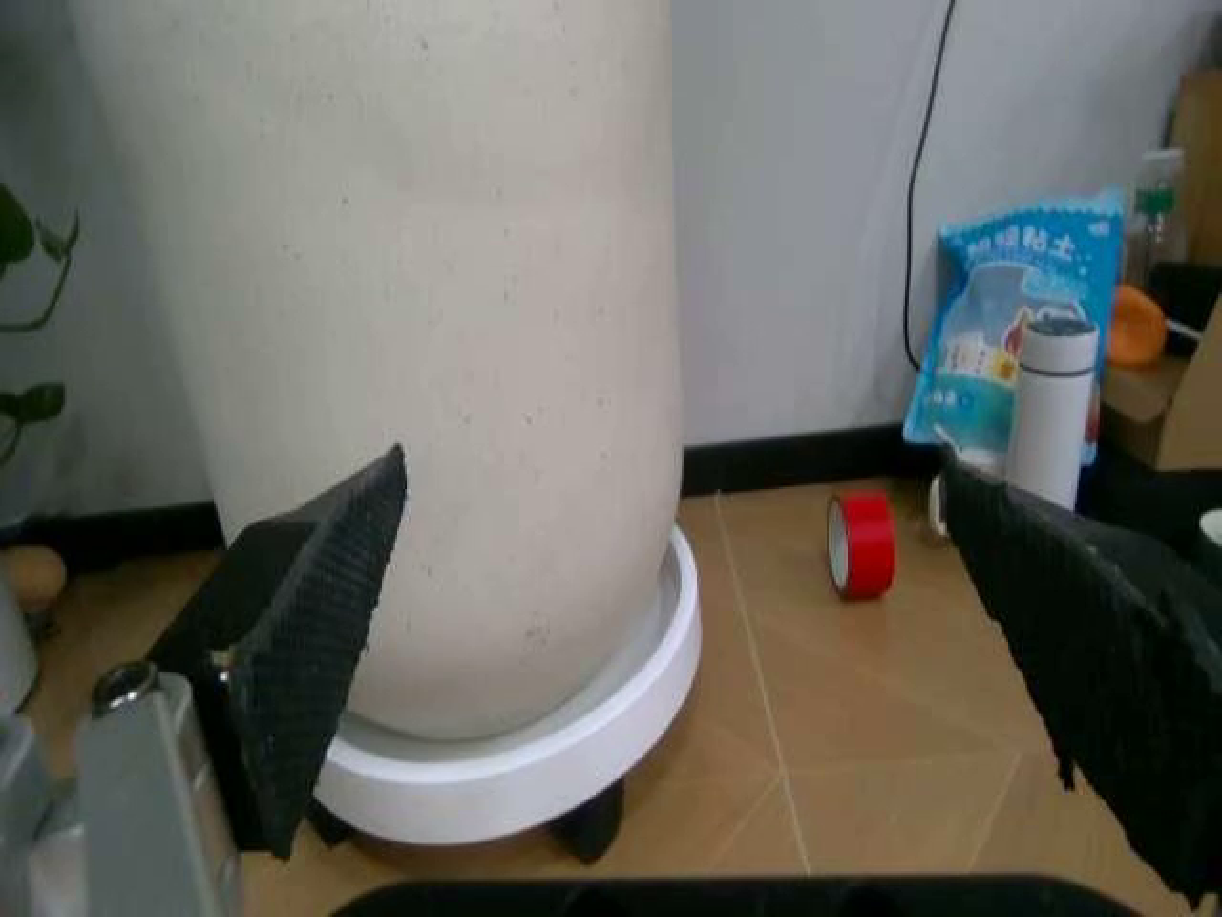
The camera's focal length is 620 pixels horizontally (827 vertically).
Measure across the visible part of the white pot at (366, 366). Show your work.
Real span ≈ 34.4 cm
Opposite edges: (184, 371), (676, 358)
Span in the image = √((676 - 184)² + (371 - 358)²) = 492 px
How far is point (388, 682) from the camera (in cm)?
44.3
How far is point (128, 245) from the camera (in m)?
0.900
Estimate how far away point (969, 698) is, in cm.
59.7
